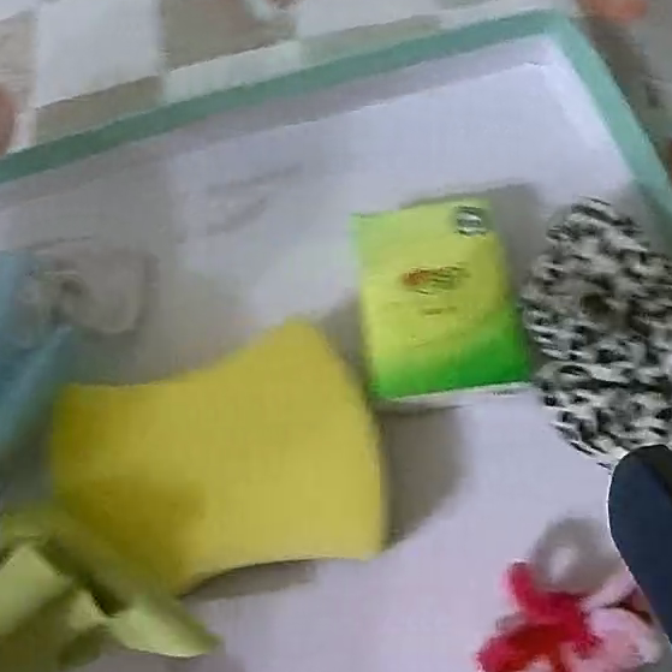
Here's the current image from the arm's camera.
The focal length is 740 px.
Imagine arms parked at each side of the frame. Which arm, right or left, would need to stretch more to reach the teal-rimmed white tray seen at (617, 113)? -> left
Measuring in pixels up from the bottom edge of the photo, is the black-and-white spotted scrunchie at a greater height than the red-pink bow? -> yes
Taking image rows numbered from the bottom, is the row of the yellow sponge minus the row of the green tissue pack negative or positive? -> negative
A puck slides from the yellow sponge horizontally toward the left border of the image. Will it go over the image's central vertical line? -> no
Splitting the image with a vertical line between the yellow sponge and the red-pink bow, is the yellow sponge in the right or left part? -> left
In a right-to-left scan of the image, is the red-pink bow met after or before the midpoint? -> before
